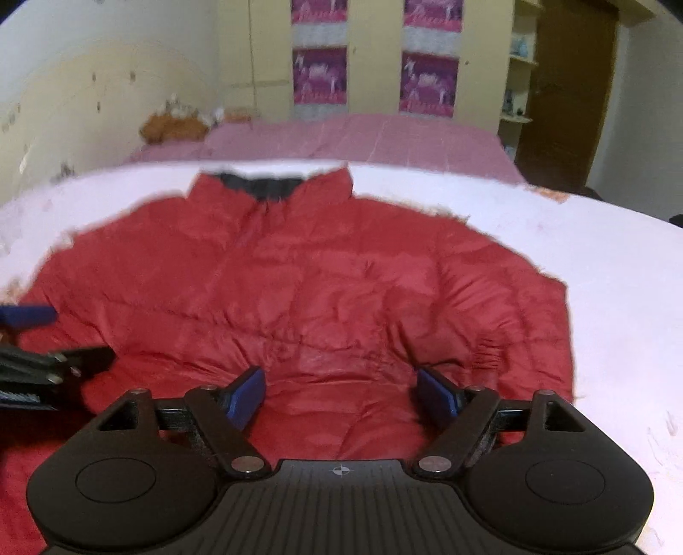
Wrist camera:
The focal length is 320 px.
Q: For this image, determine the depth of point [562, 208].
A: Around 30 cm
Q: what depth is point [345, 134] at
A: Around 124 cm
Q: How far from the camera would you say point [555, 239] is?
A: Around 26 cm
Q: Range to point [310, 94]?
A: Around 177 cm
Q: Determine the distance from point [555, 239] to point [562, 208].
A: Around 9 cm
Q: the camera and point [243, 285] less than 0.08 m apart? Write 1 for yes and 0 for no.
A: 0
